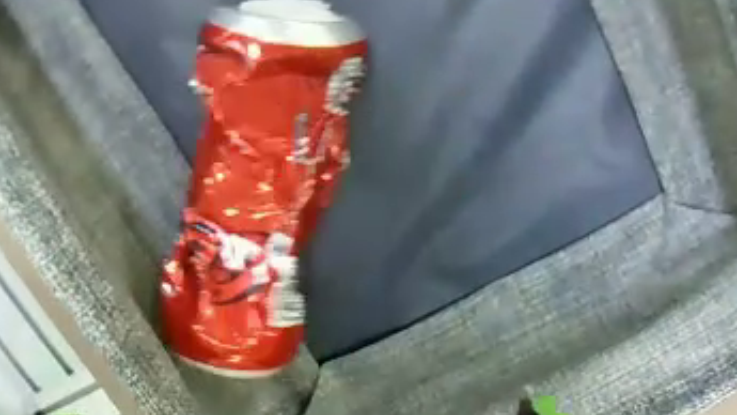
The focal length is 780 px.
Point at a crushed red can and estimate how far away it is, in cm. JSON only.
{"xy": [265, 187], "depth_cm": 24.7}
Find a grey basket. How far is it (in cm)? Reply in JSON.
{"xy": [710, 16], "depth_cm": 21.6}
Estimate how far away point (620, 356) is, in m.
0.262
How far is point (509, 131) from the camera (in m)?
0.281
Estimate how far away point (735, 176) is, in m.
0.256
